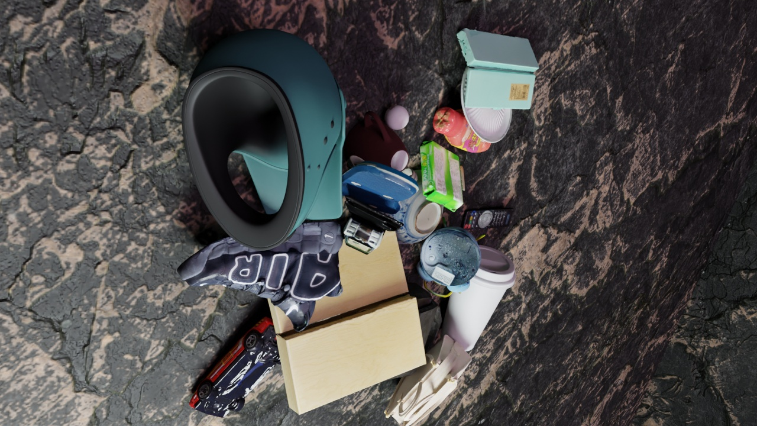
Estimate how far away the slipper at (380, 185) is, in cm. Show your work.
Edge pixels: (343, 173), (407, 201)
True size across the line of sight ≈ 10.2 cm
Size in the image = √((407 − 343)² + (201 − 173)²) = 70 px
Focal length ≈ 540 px
Depth = focal length × true size ÷ size in the image = 540 × 10.2 ÷ 70 = 78.7 cm
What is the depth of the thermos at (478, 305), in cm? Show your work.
Edge pixels: (502, 252), (452, 339)
True size across the line of sight ≈ 21.9 cm
Size in the image = √((502 − 452)² + (339 − 252)²) = 100 px
Depth = focal length × true size ÷ size in the image = 540 × 21.9 ÷ 100 = 118.3 cm
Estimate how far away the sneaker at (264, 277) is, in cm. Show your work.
Edge pixels: (177, 273), (342, 240)
True size across the line of sight ≈ 24.3 cm
Size in the image = √((342 − 177)² + (273 − 240)²) = 168 px
Depth = focal length × true size ÷ size in the image = 540 × 24.3 ÷ 168 = 78.1 cm
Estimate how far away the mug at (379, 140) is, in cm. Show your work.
Edge pixels: (343, 151), (407, 151)
True size across the line of sight ≈ 10.2 cm
Size in the image = 407 − 343 = 64 px
Depth = focal length × true size ÷ size in the image = 540 × 10.2 ÷ 64 = 86.1 cm
